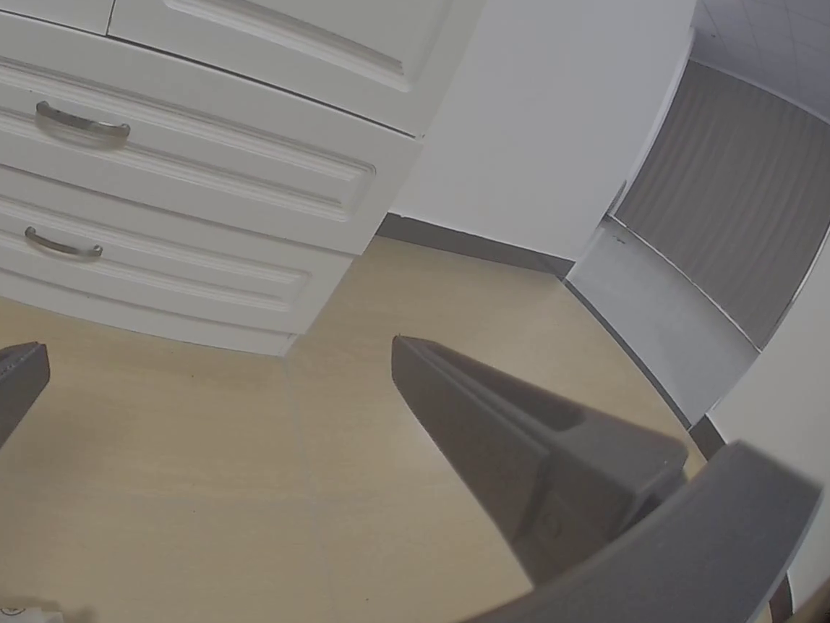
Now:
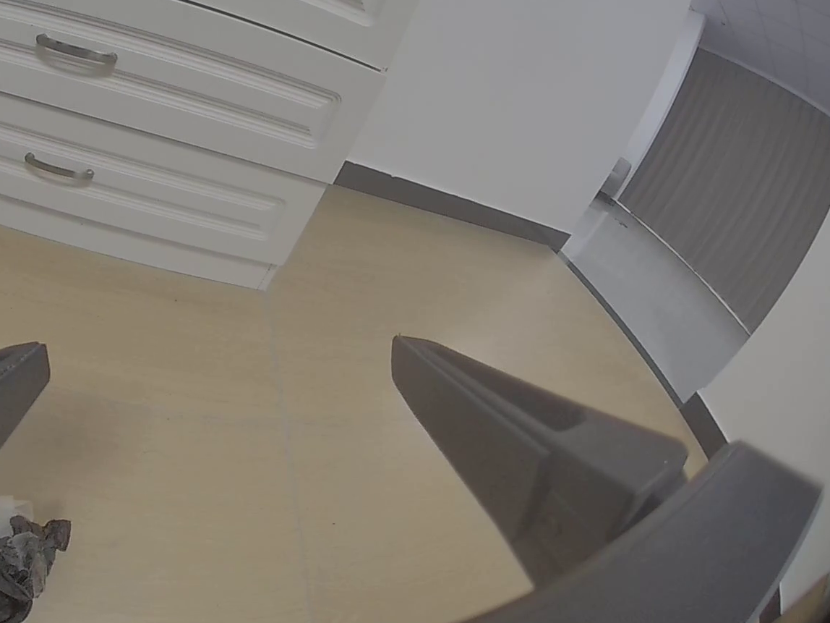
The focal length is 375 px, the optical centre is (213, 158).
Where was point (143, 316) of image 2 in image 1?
[158, 396]
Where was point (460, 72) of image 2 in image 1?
[469, 110]
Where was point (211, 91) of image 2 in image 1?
[235, 165]
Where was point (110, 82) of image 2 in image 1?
[121, 155]
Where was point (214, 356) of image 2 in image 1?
[236, 436]
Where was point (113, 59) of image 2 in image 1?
[124, 131]
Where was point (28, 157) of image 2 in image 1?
[29, 231]
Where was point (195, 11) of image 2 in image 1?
[219, 79]
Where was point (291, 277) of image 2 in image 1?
[308, 338]
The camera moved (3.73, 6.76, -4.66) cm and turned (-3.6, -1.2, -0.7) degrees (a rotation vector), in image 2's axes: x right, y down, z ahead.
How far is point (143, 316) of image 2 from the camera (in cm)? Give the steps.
In image 1: (158, 396)
Lens distortion: too large to triangulate
Depth by eye ≈ 56.3 cm
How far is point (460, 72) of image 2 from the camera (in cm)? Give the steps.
In image 1: (469, 110)
Lens distortion: too large to triangulate
Depth by eye ≈ 102.6 cm
